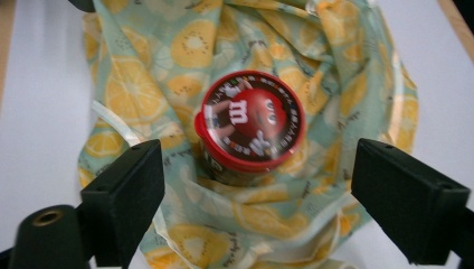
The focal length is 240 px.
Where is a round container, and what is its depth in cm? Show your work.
Pixel: (249, 120)
Endpoints: (204, 149), (294, 94)
Apparent size = sqrt((294 - 204)^2 + (149 - 94)^2) = 105 px
Actual size: about 6.5 cm
Depth = focal length * actual size / apparent size = 240 * 6.5 / 105 = 14.9 cm
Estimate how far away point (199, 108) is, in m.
0.21
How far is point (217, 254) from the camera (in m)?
0.16
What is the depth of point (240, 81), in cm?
15.1
